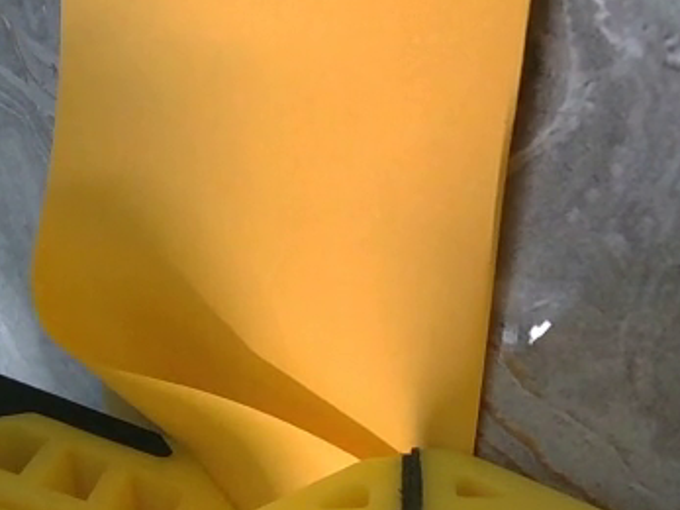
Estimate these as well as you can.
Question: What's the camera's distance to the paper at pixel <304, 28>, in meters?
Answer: 0.091 meters

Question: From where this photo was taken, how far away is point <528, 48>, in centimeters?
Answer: 7.0 centimeters

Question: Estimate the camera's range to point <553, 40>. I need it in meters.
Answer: 0.068 meters

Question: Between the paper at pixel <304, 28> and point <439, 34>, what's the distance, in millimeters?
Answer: 21 millimeters

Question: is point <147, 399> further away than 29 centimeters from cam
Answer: no

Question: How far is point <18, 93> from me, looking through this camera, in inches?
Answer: 6.4 inches

